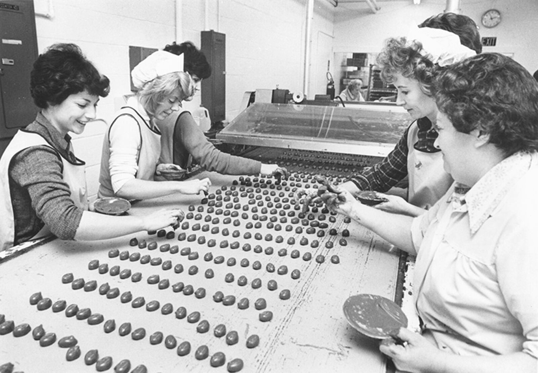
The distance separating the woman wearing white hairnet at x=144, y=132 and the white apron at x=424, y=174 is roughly 107 centimeters.
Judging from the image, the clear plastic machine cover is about 98 centimeters long.
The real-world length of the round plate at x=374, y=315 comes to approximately 16 centimeters.
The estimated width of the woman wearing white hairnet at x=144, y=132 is 44 centimeters.
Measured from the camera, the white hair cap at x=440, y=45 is 189 centimeters away.
